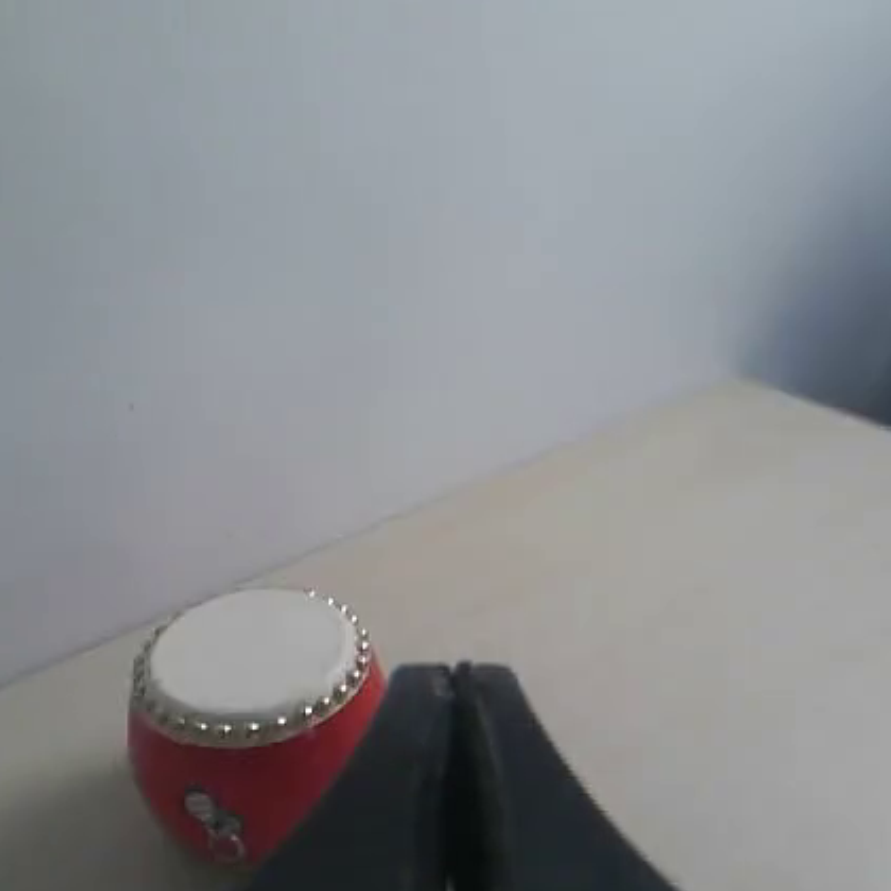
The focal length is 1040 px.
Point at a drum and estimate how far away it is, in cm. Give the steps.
Pixel: (251, 718)
Opposite edges: (155, 816), (332, 599)
Span in pixels = sqrt((332 - 155)^2 + (816 - 599)^2) = 280 px
True span ≈ 14.0 cm
Distance = focal length * true span / span in pixels = 1040 * 14.0 / 280 = 52.0 cm
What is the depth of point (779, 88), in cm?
95.8
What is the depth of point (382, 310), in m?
0.771
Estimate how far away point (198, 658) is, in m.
0.541
